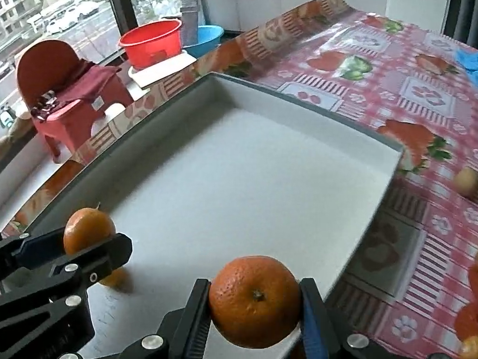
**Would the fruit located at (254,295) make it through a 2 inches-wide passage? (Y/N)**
Y.

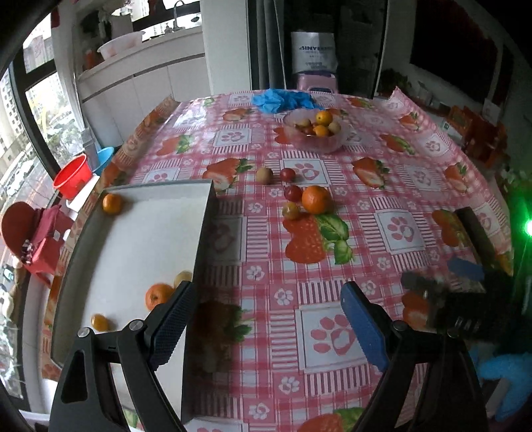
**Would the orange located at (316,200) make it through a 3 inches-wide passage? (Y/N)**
Y.

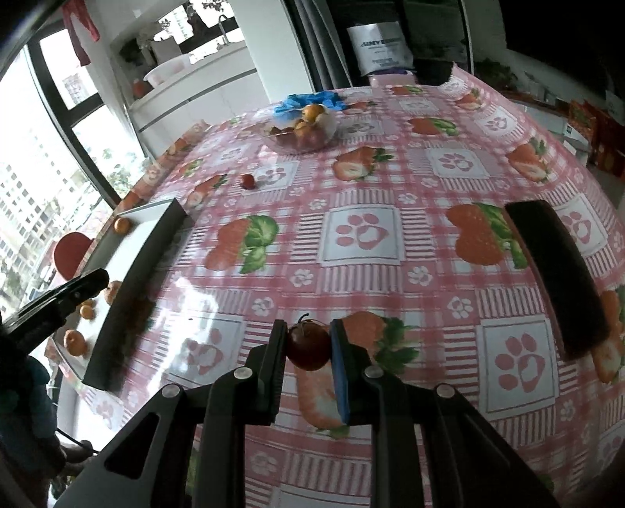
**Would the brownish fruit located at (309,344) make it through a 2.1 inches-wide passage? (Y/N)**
Y.

